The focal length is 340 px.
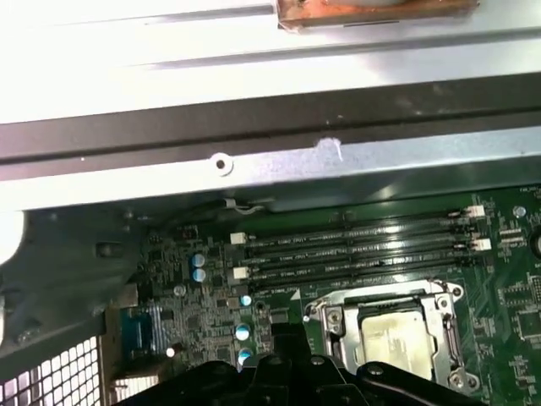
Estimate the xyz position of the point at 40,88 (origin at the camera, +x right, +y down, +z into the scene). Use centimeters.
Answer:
(-17.2, -8.9, 24.9)

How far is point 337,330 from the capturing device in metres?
0.21

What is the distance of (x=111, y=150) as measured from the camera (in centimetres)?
6.9

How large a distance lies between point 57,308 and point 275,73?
213 millimetres

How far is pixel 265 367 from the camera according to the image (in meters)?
0.10

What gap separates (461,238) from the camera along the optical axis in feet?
0.69

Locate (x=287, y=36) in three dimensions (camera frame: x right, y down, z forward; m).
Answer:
(0.015, -0.131, 0.258)

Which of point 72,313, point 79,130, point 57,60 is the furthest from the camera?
point 57,60

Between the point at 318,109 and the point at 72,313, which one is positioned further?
the point at 72,313

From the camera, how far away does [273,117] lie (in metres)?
0.07

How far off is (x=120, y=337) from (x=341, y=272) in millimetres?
138

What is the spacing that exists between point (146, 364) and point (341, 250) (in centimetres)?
13.6

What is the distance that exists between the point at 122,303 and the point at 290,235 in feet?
0.35

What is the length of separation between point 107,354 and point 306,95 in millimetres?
175

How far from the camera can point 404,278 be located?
8.41 inches

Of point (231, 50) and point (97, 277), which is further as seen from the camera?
point (231, 50)

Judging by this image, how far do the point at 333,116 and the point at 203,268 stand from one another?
16.4cm

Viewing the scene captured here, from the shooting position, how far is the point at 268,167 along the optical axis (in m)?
0.07

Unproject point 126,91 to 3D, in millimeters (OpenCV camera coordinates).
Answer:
(-107, -86, 250)

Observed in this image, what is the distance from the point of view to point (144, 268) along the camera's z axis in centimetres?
21.2

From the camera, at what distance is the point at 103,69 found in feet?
0.83

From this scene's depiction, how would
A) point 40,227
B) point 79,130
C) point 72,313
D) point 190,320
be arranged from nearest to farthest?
point 79,130, point 40,227, point 72,313, point 190,320

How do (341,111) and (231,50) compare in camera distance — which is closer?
(341,111)
